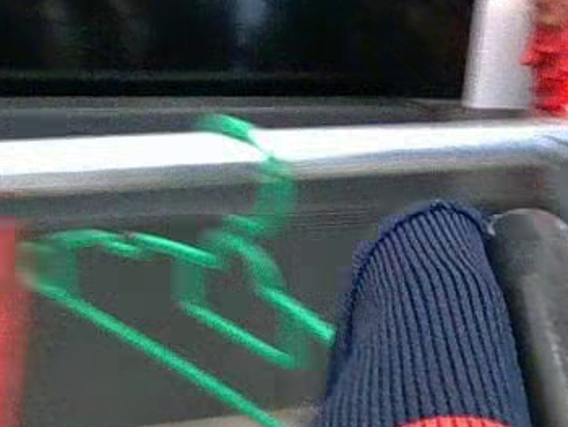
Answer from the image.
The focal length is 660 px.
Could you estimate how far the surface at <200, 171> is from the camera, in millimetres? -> 278 millimetres
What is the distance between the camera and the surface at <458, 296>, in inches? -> 2.7 inches
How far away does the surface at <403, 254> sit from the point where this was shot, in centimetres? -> 7.9 centimetres
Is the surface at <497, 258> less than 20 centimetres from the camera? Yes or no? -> yes
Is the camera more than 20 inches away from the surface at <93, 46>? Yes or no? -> yes
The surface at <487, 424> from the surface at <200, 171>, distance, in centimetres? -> 22.7 centimetres
